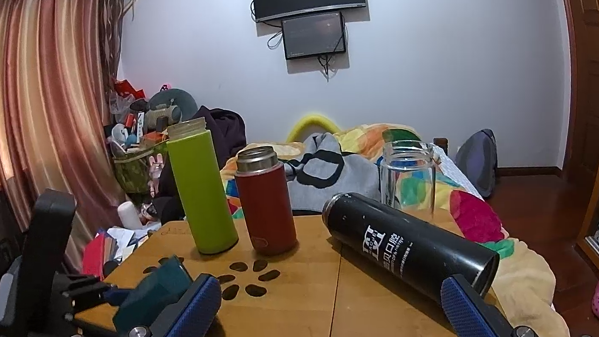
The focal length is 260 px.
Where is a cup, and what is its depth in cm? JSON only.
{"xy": [409, 166], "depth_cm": 28.1}
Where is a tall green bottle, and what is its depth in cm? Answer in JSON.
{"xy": [189, 145], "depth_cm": 28.0}
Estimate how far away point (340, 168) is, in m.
0.646
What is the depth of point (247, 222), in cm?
31.4
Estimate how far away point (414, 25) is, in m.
1.394
